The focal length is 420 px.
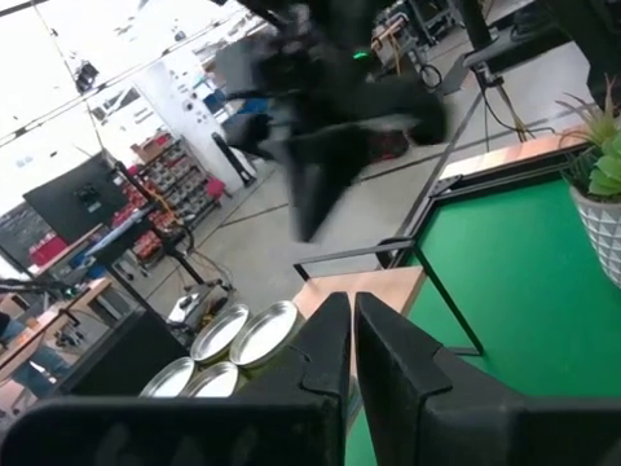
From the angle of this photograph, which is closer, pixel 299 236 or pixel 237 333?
pixel 299 236

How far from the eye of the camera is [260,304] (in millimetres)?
3105

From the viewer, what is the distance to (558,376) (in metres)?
0.428

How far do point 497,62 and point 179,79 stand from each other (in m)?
5.472

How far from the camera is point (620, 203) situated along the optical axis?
386mm

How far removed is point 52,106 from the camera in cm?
456.6

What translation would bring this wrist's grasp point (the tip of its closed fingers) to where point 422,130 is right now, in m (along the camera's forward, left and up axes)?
(0.136, -0.055, 0.080)

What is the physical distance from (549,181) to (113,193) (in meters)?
3.104

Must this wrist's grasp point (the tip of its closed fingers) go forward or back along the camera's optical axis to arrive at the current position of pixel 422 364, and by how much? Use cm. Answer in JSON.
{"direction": "back", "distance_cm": 4.2}

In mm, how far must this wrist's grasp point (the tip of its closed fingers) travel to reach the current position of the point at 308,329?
30

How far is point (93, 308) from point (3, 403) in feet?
2.534

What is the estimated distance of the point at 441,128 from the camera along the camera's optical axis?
0.255 metres

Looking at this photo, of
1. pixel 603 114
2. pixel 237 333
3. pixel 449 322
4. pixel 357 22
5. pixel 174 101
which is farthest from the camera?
pixel 174 101

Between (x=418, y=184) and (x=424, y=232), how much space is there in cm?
247.3

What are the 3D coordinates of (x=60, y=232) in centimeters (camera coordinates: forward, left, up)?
(279.6, 167.4, 0.4)

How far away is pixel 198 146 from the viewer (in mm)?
5834

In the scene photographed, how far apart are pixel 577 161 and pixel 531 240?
0.682ft

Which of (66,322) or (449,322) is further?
(66,322)

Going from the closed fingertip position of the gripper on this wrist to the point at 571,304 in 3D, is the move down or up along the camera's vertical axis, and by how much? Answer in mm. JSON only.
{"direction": "down", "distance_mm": 64}

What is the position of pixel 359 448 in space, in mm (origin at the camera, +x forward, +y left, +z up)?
(504, -59, -262)

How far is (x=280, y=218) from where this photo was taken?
4.470 metres

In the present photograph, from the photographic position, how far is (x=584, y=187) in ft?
1.395

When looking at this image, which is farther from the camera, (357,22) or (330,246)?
(330,246)

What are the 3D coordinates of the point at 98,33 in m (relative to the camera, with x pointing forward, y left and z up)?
(4.983, 2.516, 2.377)

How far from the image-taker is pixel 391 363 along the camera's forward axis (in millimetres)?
69

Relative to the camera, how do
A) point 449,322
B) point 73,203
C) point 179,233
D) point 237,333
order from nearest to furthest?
point 237,333 < point 449,322 < point 73,203 < point 179,233

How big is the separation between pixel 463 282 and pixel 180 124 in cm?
565.7
